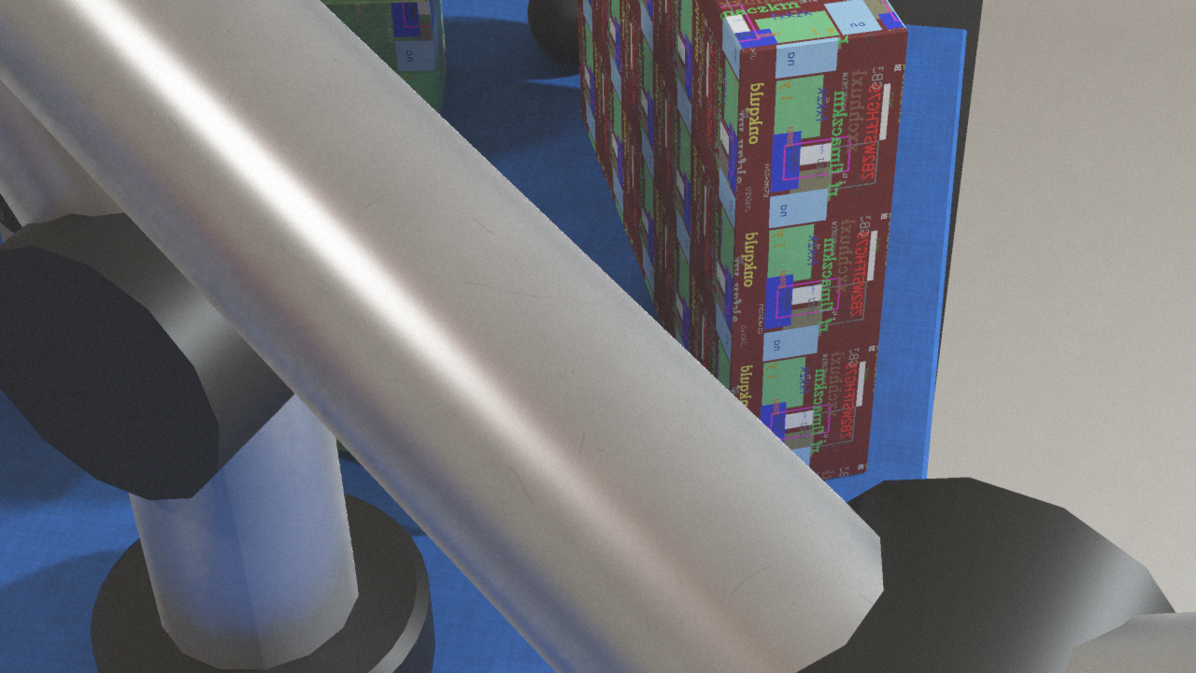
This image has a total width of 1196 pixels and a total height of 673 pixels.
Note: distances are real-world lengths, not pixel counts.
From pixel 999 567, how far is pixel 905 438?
39.1 cm

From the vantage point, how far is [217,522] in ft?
1.89

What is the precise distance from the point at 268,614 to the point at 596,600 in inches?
10.43

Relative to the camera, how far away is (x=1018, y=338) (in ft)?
6.79

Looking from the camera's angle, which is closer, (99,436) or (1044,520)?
(1044,520)

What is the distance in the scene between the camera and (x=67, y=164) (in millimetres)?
507

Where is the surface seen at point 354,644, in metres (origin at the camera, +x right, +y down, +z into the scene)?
(-0.081, 0.103, 0.627)

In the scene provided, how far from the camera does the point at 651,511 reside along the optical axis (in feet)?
1.20

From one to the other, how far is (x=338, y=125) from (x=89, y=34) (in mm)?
64

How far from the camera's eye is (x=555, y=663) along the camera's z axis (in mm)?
385

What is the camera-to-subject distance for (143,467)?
0.54m

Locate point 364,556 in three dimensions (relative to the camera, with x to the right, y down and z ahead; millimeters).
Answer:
(-82, 77, 658)

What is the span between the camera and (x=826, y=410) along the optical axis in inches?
27.90

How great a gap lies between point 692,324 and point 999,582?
38.9 cm

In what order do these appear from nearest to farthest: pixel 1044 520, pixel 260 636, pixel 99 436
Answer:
pixel 1044 520
pixel 99 436
pixel 260 636

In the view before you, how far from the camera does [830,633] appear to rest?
35.3cm

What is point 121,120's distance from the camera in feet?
1.36

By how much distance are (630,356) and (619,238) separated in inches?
18.81

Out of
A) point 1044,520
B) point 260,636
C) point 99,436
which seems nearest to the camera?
point 1044,520

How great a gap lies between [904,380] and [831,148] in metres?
0.17

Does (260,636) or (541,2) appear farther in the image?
(541,2)

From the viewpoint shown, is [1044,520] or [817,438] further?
[817,438]

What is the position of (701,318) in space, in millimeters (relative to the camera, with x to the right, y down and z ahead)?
(40, -7, 724)
